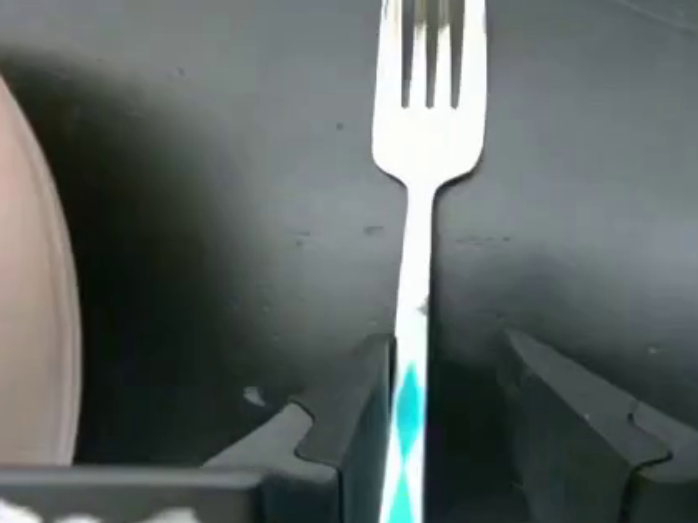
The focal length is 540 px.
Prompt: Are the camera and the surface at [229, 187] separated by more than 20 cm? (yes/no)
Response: no

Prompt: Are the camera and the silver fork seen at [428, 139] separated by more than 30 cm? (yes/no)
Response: no

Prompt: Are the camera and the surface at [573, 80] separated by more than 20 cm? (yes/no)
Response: no

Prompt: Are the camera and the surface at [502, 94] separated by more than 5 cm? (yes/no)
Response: yes

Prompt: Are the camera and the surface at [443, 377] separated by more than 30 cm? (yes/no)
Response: no

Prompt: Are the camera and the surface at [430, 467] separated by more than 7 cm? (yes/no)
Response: yes

